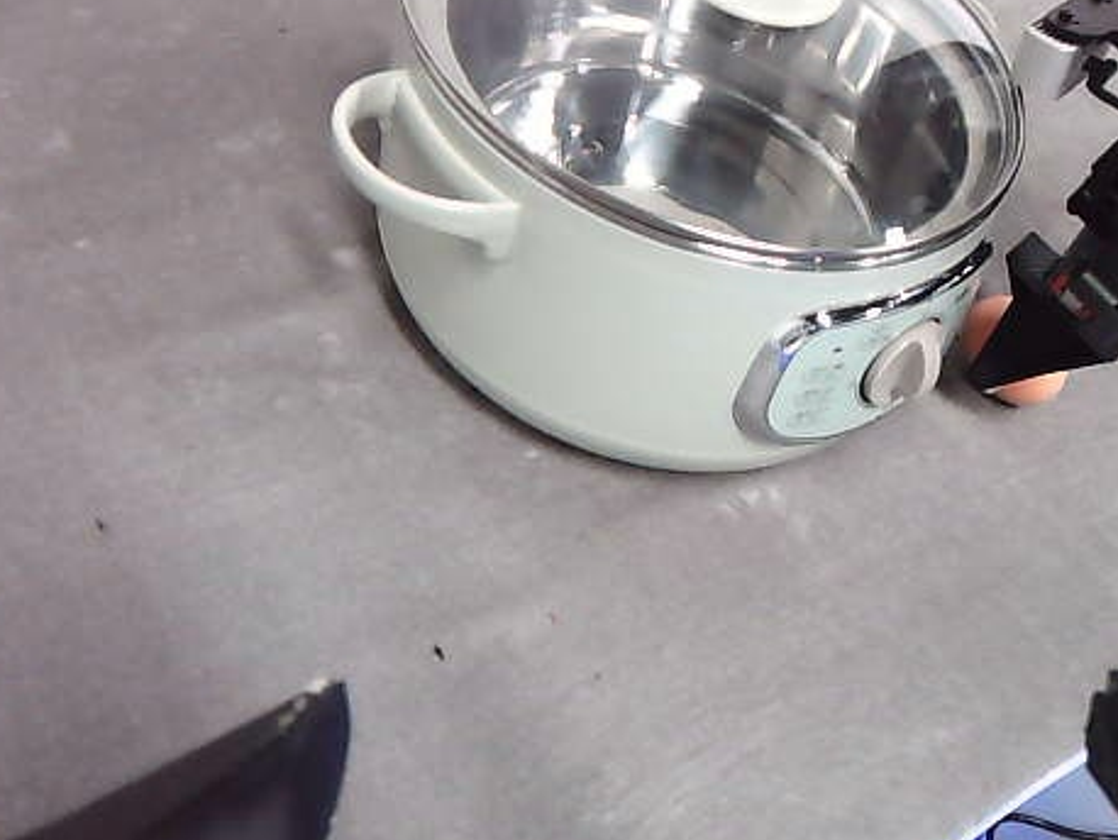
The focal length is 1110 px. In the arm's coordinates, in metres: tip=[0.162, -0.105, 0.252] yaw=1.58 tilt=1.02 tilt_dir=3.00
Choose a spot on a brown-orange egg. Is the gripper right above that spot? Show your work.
Brown-orange egg: at (1028, 389)
Spot straight below the gripper: below the picture
Offset right in the picture ≈ 0.205 m
Offset up in the picture ≈ 0.297 m
Picture right, in the arm's axes = (cos(yaw), sin(yaw)) = (cos(1.58), sin(1.58)) = (-0.009, 1.000)
Picture up, in the arm's axes = (-sin(yaw), cos(yaw)) = (-1.000, -0.009)
Move = offset right × picture right + offset up × picture up = 0.205 × (-0.009, 1.000) + 0.297 × (-1.000, -0.009) = (-0.299, 0.202) m
Target = tip + move = (0.162, -0.105) + (-0.299, 0.202) = (-0.137, 0.097) m
Distance to move = √((-0.299)² + 0.202²) = 0.361 m
Lined up (within 0.02 m)? 0.361 ≥ 0.02, so no
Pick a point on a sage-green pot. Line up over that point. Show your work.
Sage-green pot: at (662, 269)
Spot straight below the gripper: below the picture
Offset right in the picture ≈ 0.009 m
Offset up in the picture ≈ 0.214 m
Picture right, in the arm's axes = (cos(yaw), sin(yaw)) = (cos(1.58), sin(1.58)) = (-0.009, 1.000)
Picture up, in the arm's axes = (-sin(yaw), cos(yaw)) = (-1.000, -0.009)
Move = offset right × picture right + offset up × picture up = 0.009 × (-0.009, 1.000) + 0.214 × (-1.000, -0.009) = (-0.214, 0.007) m
Target = tip + move = (0.162, -0.105) + (-0.214, 0.007) = (-0.052, -0.098) m
Distance to move = √((-0.214)² + 0.007²) = 0.214 m
Already lined up (within 0.02 m)? 0.214 ≥ 0.02, so no
